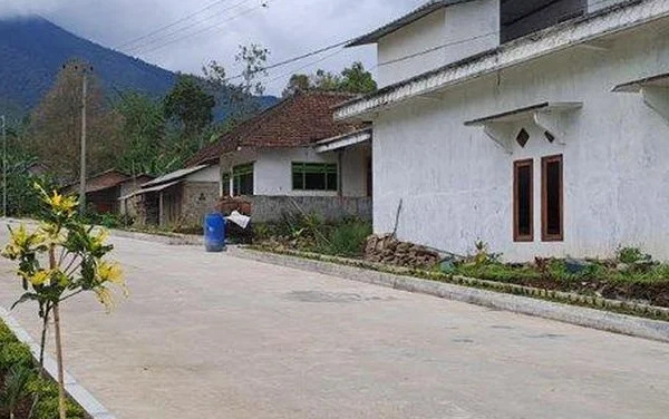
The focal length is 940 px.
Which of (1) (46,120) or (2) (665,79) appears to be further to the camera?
(1) (46,120)

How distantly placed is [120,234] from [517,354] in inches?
1215

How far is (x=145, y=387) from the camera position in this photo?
785cm

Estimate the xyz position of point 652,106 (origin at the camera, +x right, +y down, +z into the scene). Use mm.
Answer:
(4693, -1520, 13922)

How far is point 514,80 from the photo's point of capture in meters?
17.9

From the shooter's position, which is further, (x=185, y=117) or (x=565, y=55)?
(x=185, y=117)

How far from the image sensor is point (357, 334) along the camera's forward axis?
1102 cm

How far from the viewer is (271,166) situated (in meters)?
34.7

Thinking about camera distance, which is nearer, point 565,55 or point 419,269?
point 565,55

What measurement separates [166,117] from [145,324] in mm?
67594

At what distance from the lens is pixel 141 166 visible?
226ft

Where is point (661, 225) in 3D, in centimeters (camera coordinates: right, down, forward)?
(489, 24, 1412)

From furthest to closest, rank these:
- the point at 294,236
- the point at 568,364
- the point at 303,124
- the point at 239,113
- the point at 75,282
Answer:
the point at 239,113, the point at 303,124, the point at 294,236, the point at 568,364, the point at 75,282

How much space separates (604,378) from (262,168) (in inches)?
1059

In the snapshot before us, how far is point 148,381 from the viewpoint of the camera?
8.09 metres

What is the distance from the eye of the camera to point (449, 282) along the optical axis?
15.9 metres

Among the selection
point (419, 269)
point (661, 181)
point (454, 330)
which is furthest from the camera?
point (419, 269)

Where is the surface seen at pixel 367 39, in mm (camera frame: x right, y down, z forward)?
(888, -4591, 25500)

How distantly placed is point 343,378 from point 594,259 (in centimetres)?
831

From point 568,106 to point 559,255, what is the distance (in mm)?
2714

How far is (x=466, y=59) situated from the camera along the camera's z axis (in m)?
18.3

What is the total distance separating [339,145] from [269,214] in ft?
11.7

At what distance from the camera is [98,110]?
255ft
